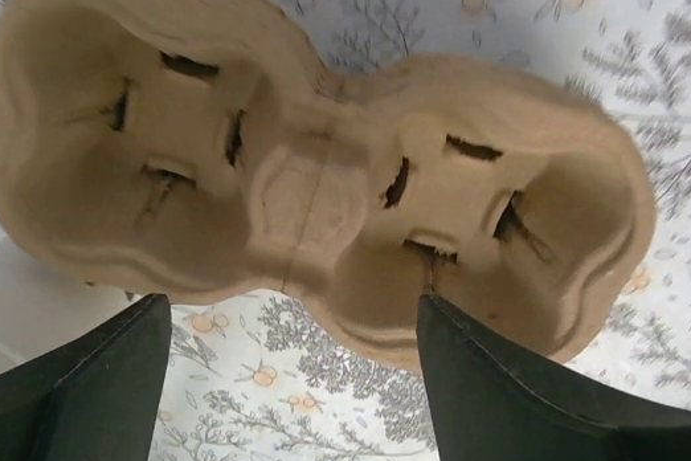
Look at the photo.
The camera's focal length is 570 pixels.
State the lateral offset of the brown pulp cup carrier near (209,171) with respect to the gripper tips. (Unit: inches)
Approximately 1.4 in left.
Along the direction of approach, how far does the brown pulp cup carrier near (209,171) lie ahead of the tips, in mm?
The brown pulp cup carrier near (209,171): 75 mm.
